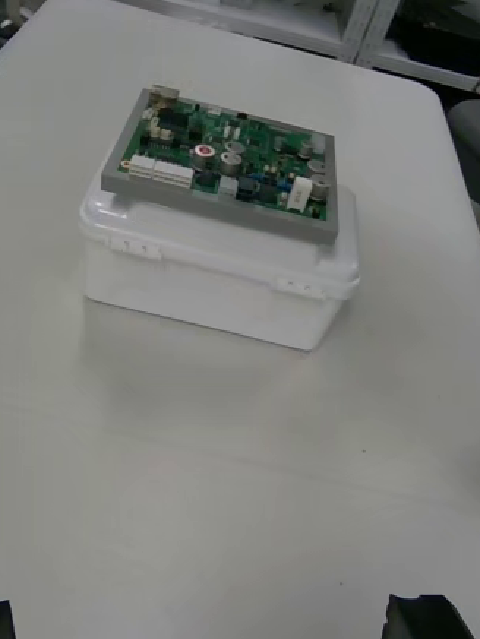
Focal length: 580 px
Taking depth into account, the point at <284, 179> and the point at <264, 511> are 28 cm apart.
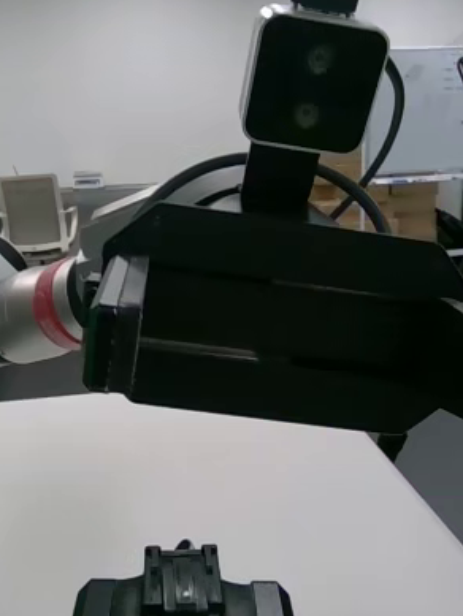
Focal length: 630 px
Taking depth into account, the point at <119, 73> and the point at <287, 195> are 476 cm apart.
